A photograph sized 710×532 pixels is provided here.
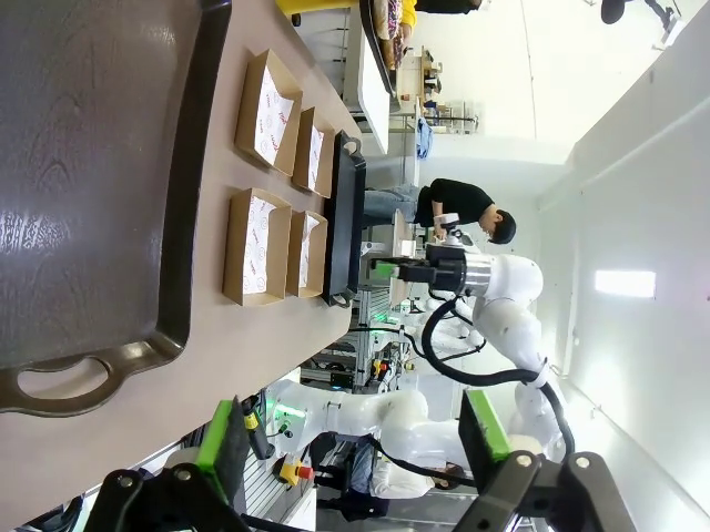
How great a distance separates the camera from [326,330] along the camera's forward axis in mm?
924

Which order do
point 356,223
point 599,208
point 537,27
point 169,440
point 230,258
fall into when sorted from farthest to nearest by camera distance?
1. point 537,27
2. point 599,208
3. point 356,223
4. point 230,258
5. point 169,440

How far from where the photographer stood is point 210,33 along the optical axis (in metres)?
0.349

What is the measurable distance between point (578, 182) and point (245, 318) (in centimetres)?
409.6

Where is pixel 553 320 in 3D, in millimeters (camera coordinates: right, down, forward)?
(2235, 555, 4141)

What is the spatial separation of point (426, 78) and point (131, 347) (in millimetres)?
4912

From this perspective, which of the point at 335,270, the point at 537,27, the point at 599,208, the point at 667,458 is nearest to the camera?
the point at 335,270

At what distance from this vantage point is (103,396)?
0.786 ft

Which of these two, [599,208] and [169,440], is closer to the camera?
[169,440]

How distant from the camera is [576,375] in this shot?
3296mm

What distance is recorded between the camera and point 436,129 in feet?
15.136

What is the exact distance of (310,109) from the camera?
638mm

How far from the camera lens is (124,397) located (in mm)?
300

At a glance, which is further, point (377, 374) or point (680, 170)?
point (377, 374)

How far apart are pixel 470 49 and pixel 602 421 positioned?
13.774 ft

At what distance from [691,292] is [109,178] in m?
2.528

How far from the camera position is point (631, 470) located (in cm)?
195.4

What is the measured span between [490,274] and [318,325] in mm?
375

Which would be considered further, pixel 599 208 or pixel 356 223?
pixel 599 208

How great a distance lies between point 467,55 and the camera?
13.856ft

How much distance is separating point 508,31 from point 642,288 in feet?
11.121

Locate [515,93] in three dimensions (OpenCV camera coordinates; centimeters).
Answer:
(190.0, -211.0, 418.5)

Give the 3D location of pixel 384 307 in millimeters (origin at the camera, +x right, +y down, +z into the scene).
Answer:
(217, 264, 2944)
